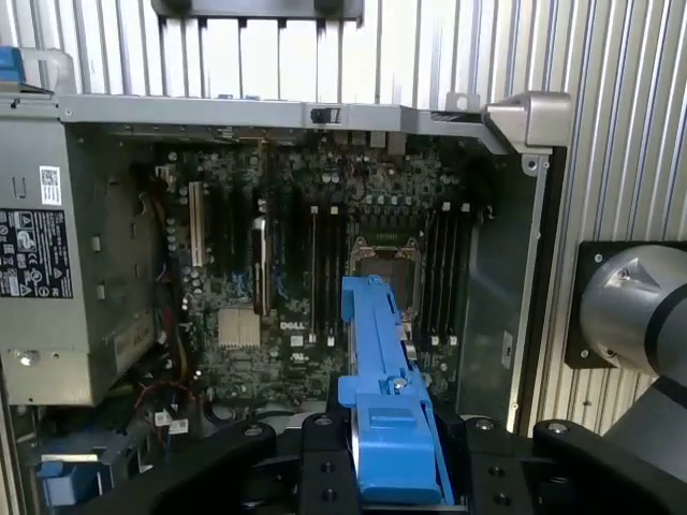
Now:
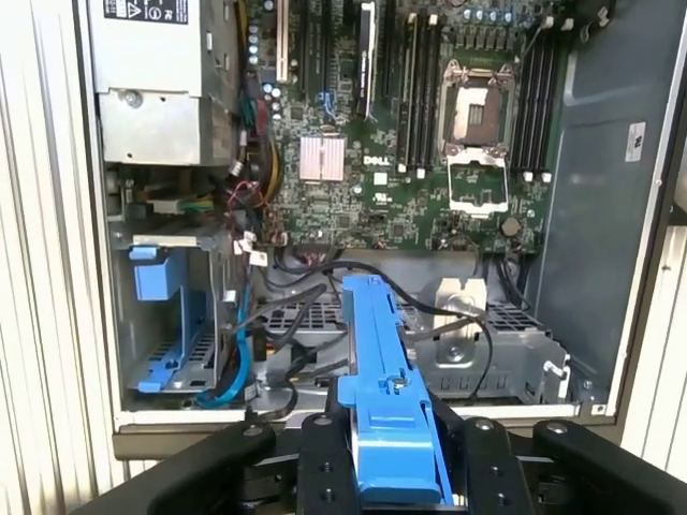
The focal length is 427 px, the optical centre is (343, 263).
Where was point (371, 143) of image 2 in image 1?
[287, 310]
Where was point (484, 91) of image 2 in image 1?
[391, 263]
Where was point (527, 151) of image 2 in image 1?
[436, 314]
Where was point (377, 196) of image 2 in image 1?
[294, 356]
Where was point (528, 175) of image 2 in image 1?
[435, 339]
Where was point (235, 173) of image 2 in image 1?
[161, 342]
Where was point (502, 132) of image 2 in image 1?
[411, 297]
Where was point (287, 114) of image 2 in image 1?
[207, 288]
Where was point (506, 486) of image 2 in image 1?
on the gripper
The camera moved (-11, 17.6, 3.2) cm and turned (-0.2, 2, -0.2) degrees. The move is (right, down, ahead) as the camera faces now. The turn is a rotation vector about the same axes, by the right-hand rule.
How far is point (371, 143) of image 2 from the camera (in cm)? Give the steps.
Same point in image 1: (287, 310)
Lens distortion: small
With the camera's turn undone = (287, 310) rotated by (0.2, -2, 0.2) degrees = (272, 309)
Parallax in y = 309 - 143 = 166 px
Pixels from centre = 309 - 263 = 46 px
Depth = (focal length * move down - pixels from centre * move ahead) / parallax = (427 * 17.6 - 46 * 3.2) / 166 = (7515.2 - 147.2) / 166 = 7368 / 166 = 44.4 cm
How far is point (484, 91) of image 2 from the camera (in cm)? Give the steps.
Same point in image 1: (391, 263)
Lens distortion: small
With the camera's turn undone = (391, 263) rotated by (0.2, -2, 0.2) degrees = (376, 262)
Parallax in y = 262 - 91 = 171 px
Pixels from centre = 262 - 263 = -1 px
Depth = (focal length * move down - pixels from centre * move ahead) / parallax = (427 * 17.6 - (-1) * 3.2) / 171 = (7515.2 - (-3.2)) / 171 = 7518.4 / 171 = 44.0 cm
